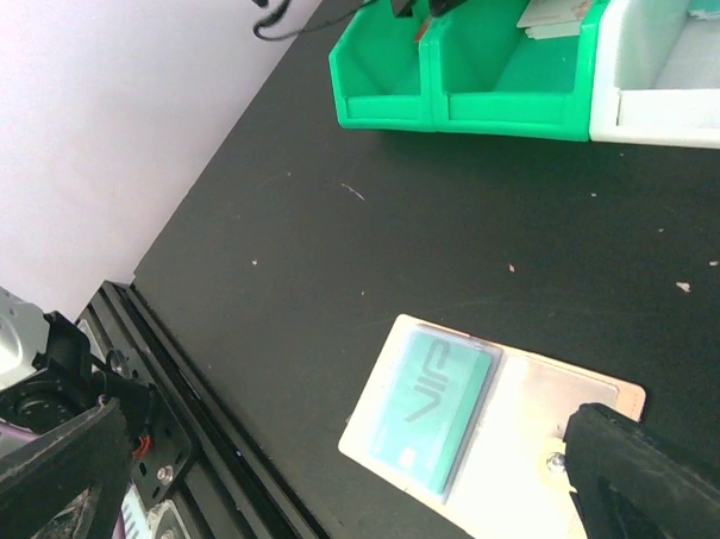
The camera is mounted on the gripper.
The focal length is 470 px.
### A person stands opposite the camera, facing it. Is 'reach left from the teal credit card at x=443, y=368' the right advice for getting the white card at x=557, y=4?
yes

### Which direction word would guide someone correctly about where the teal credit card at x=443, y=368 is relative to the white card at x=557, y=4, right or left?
left

